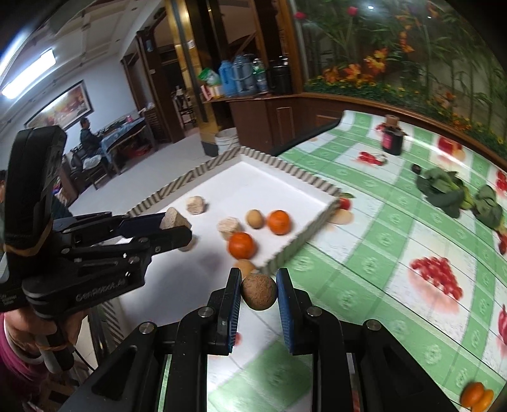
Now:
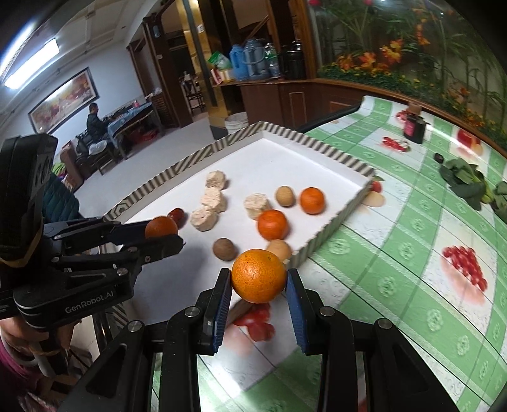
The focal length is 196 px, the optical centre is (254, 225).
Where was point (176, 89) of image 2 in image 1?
[169, 104]
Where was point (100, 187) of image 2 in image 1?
[95, 201]
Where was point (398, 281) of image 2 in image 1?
[359, 294]
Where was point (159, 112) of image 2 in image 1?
[152, 127]
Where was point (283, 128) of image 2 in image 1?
[258, 152]
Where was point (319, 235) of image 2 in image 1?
[279, 255]
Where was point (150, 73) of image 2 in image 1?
[143, 88]
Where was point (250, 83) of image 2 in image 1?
[239, 99]
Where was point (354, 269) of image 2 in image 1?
[315, 284]
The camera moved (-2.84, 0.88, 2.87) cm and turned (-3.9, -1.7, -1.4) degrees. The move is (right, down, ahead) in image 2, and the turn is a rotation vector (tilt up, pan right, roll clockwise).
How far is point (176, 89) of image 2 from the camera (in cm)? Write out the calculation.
Match in image 1: (169, 104)
Lens distortion: too large to triangulate
Estimated depth ≈ 273.5 cm
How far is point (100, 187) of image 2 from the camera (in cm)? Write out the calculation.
Match in image 1: (95, 201)
Lens distortion: too large to triangulate
Estimated depth ≈ 237.8 cm
